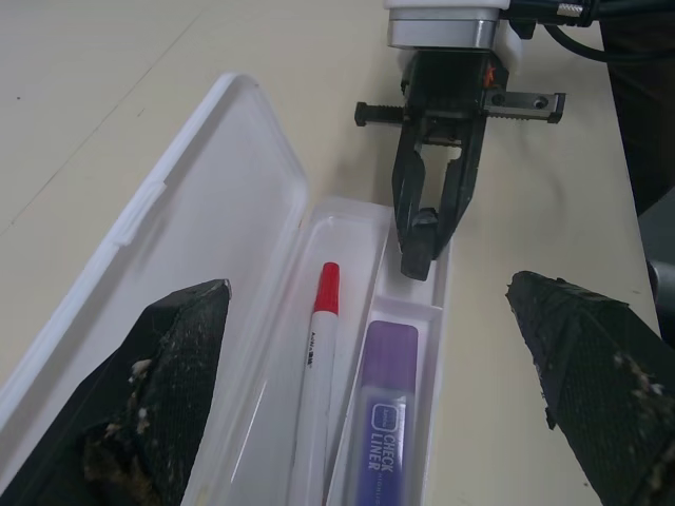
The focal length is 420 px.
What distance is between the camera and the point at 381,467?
177 millimetres

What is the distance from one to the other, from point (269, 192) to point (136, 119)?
0.176 m

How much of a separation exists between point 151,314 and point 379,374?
0.142 m

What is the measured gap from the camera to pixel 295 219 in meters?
0.247

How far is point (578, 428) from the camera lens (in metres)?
0.075

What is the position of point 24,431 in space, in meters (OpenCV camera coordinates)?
(-0.081, 0.046, 0.106)

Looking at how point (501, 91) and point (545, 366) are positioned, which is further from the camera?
point (501, 91)

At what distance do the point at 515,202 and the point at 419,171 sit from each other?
9.1 cm

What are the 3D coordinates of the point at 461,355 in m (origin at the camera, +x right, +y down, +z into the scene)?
(0.065, 0.053, 0.218)

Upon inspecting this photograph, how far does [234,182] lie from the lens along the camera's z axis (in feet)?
0.615

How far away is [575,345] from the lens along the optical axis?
0.076 metres

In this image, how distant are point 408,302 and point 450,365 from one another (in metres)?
0.039

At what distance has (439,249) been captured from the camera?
21.4cm

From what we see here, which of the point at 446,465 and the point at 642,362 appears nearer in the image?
the point at 642,362

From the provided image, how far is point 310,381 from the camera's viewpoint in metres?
0.199

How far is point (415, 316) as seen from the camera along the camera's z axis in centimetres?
22.4

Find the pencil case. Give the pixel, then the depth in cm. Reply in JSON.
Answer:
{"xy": [212, 190], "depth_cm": 17.2}

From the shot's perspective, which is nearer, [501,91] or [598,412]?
[598,412]
